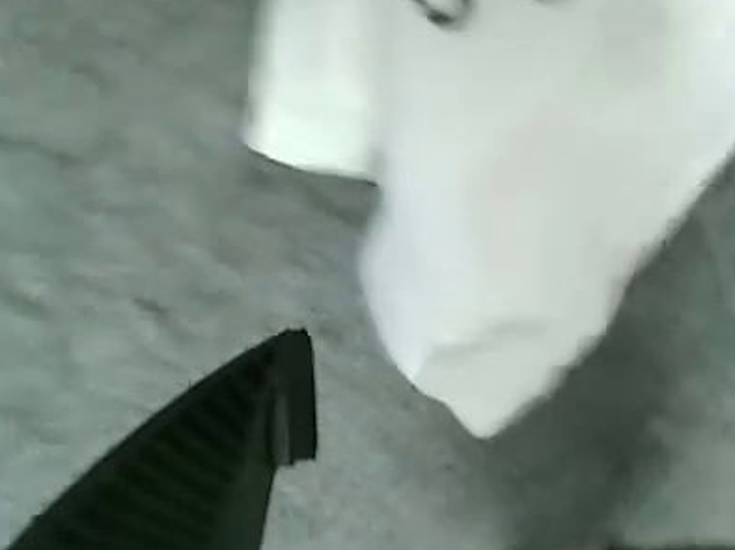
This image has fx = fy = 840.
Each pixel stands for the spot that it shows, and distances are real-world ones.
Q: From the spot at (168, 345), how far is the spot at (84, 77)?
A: 2.8in
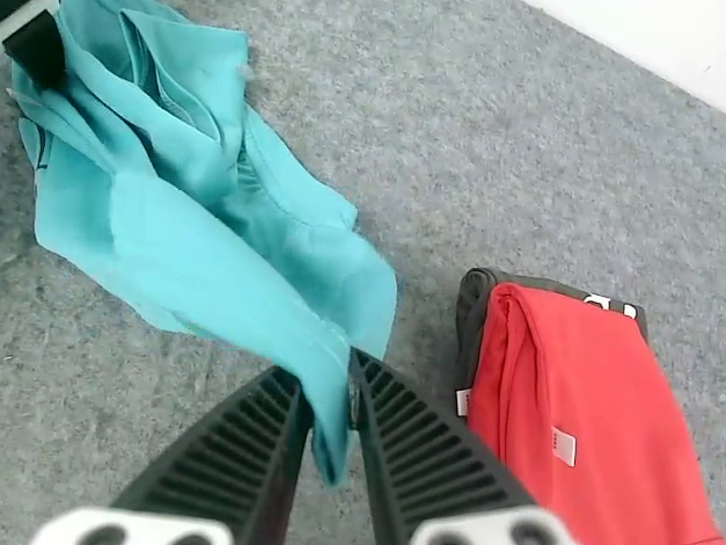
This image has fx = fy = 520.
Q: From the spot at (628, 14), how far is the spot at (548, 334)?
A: 12.9in
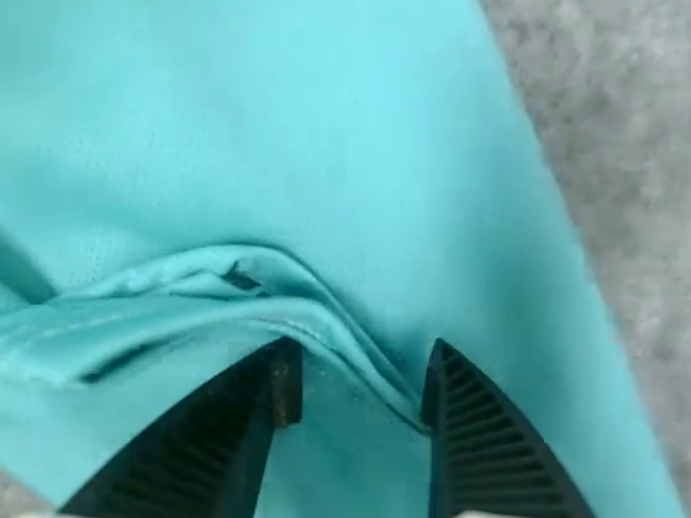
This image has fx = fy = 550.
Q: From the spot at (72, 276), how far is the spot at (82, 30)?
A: 1.9in
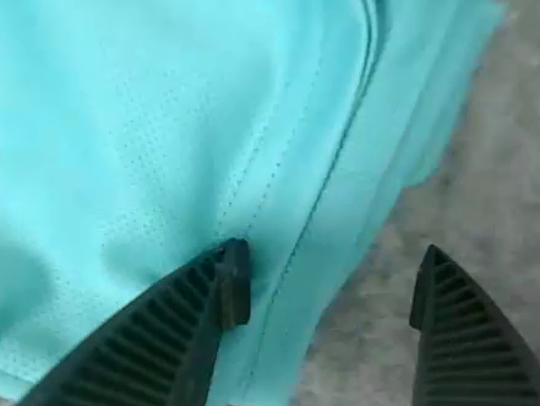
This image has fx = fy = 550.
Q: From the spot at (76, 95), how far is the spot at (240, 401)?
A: 3.3in
